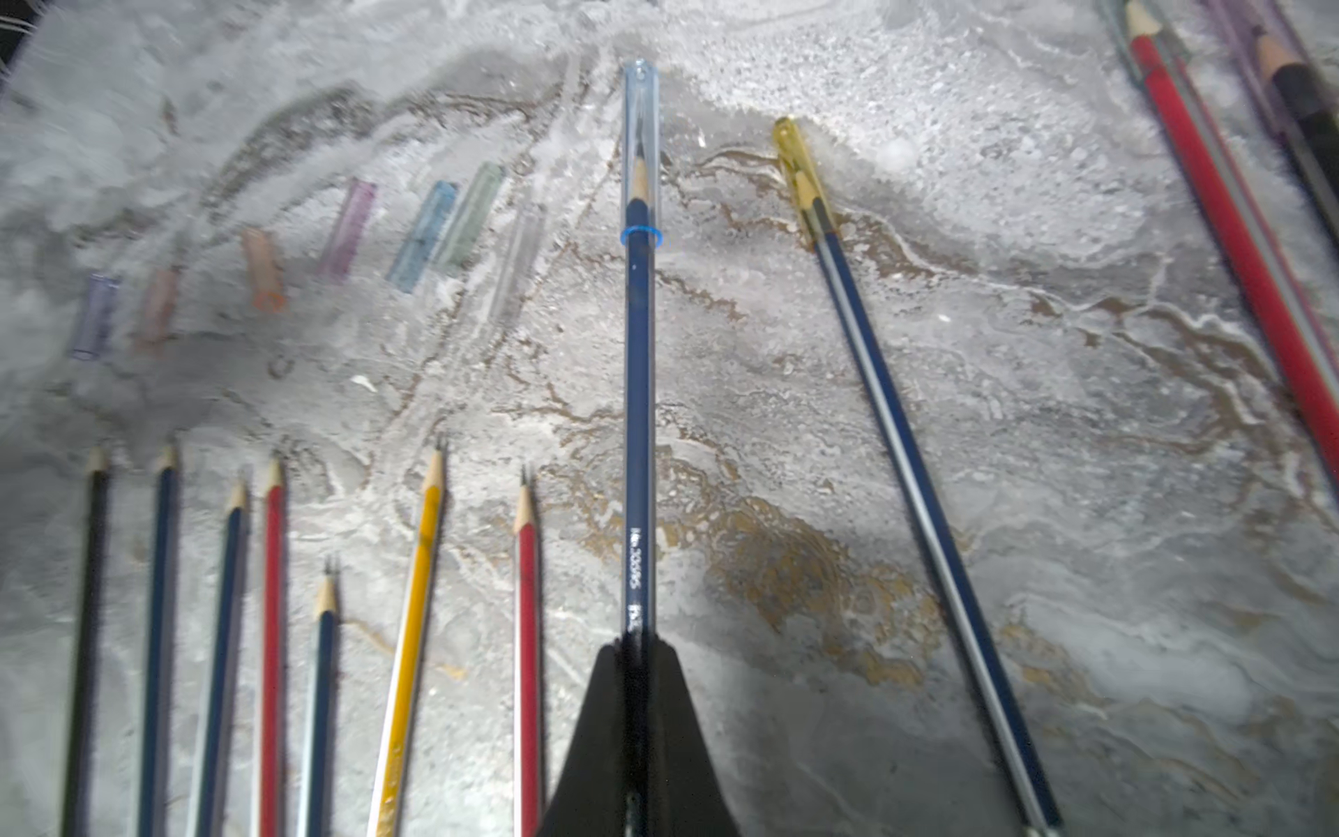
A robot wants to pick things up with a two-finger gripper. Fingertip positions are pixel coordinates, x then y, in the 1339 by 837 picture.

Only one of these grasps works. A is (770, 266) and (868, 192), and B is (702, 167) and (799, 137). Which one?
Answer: A

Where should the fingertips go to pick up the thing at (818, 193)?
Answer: [[784, 255], [865, 230]]

